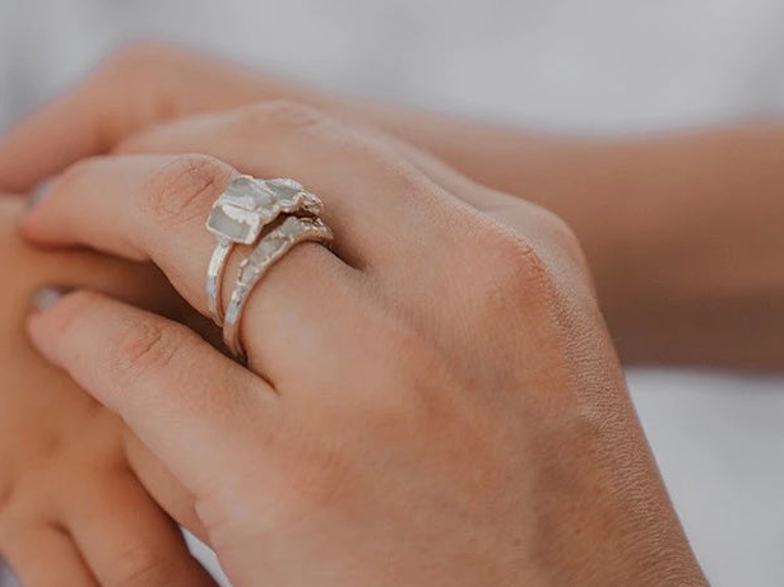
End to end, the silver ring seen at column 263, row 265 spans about 18 millimetres.
